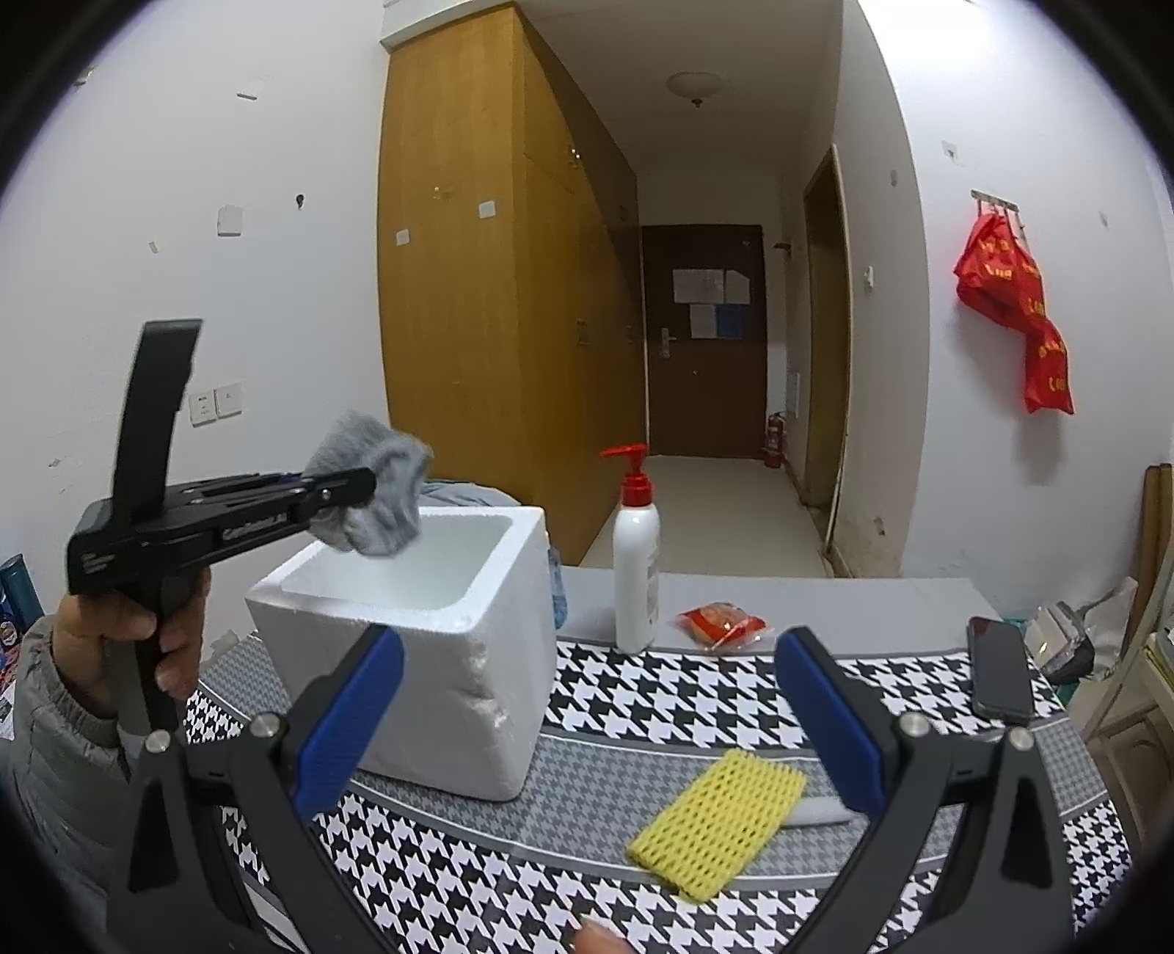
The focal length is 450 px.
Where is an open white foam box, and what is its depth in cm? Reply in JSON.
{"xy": [439, 660], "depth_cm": 21.3}
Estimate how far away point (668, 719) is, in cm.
33.4
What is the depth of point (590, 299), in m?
2.098
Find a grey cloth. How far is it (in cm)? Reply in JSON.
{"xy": [376, 486], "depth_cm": 23.7}
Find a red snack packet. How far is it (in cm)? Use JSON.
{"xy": [722, 625], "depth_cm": 41.5}
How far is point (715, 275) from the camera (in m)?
3.279
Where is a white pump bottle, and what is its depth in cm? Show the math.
Position in the image: (634, 572)
Opposite edges: (612, 550), (660, 547)
Span in the image = √((660 − 612)² + (550 − 547)²) = 48 px
Physical span ≈ 4.3 cm
Depth = focal length × physical span ÷ span in the image = 450 × 4.3 ÷ 48 = 40.3 cm
